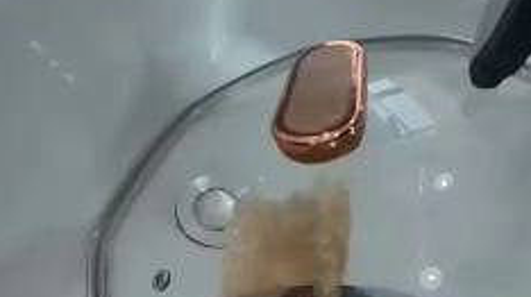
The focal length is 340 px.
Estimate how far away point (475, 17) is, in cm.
28.6
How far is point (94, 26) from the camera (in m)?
0.16
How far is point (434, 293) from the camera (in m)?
0.24
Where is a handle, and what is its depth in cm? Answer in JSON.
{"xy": [323, 103], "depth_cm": 13.0}
